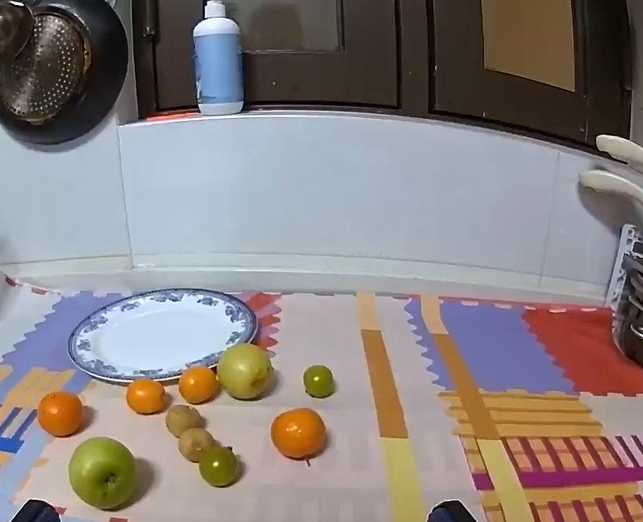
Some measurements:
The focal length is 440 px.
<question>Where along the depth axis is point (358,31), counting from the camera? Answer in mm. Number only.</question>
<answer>562</answer>
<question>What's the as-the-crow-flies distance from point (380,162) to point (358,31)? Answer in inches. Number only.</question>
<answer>7.8</answer>
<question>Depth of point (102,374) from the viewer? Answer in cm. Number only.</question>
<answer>38.5</answer>
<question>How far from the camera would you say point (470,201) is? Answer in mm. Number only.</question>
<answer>571</answer>
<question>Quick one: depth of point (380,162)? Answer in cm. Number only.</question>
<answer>55.4</answer>
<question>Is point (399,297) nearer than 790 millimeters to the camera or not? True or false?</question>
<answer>true</answer>
